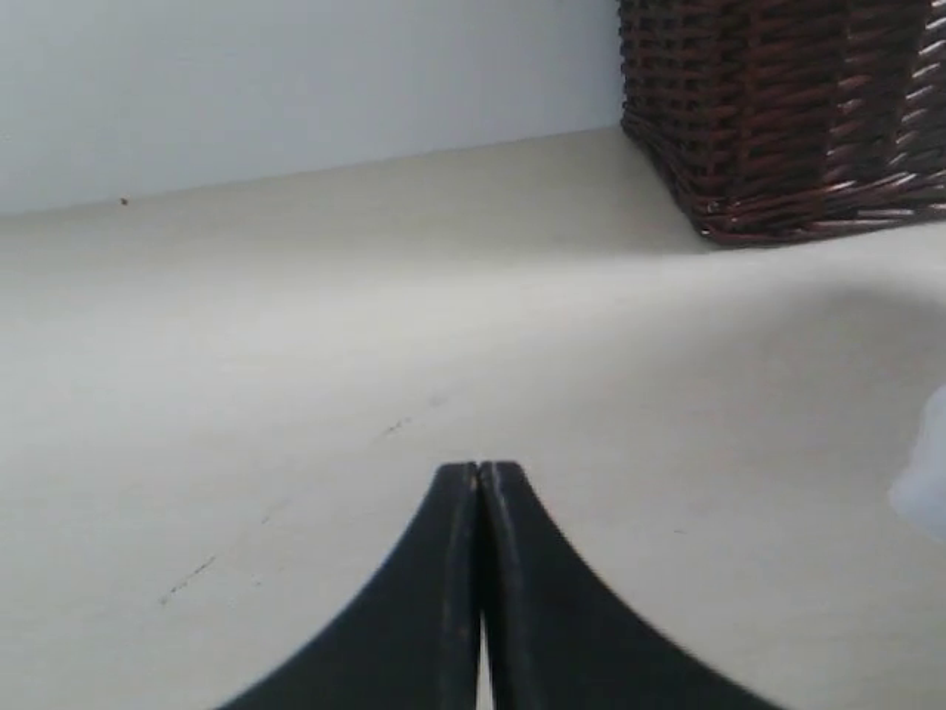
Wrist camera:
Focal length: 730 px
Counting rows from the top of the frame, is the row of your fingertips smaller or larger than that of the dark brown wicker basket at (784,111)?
The row number is larger for the fingertips.
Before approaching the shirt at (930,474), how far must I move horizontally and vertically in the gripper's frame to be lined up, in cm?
To center the shirt at (930,474) on the tool axis, the gripper moves 19.8 cm to the right and 10.2 cm down.
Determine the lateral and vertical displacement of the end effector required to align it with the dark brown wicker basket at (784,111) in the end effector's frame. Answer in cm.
It's 18.2 cm to the right and 3.7 cm up in the gripper's frame.
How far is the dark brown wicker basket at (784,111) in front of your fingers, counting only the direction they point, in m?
Around 0.345 m to go.
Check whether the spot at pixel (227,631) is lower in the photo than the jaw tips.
Yes.
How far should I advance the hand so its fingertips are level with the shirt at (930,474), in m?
That'd be 0.175 m.
